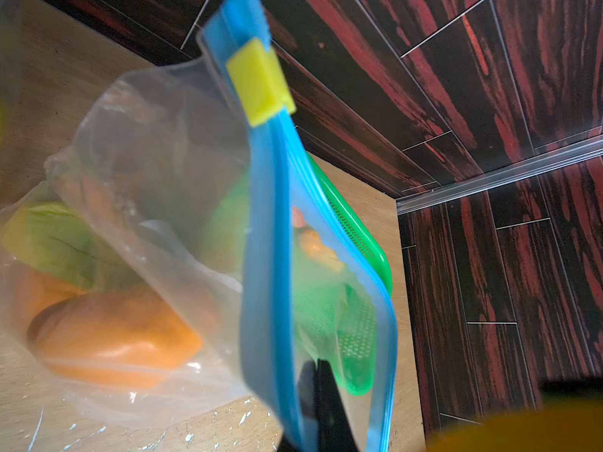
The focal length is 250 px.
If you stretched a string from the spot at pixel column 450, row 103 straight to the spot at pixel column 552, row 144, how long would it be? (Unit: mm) About 332 millimetres.
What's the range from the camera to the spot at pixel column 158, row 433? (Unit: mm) Somewhere near 295 millimetres.
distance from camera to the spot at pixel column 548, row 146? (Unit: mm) The spot at pixel column 548, row 146 sits about 570 millimetres away.
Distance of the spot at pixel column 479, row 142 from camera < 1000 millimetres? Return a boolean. True
